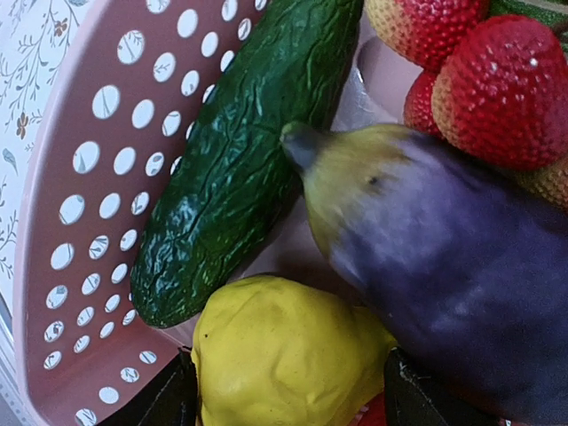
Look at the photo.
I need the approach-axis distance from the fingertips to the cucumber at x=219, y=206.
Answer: 20 mm
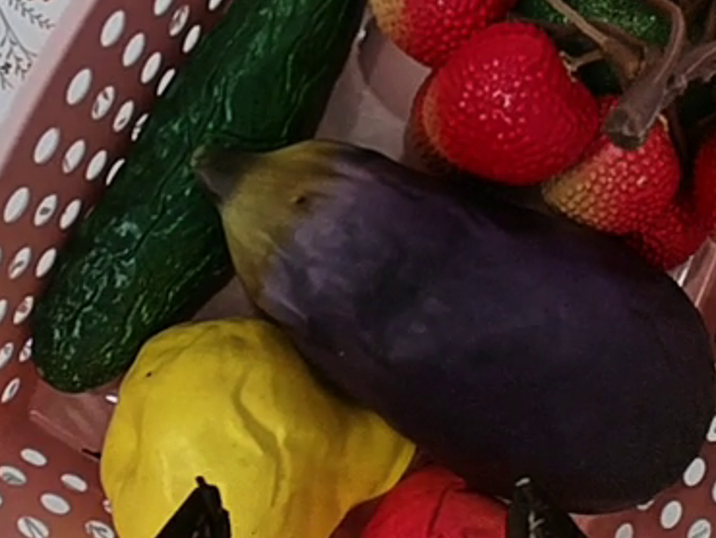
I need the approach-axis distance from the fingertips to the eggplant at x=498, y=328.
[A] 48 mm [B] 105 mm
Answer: A
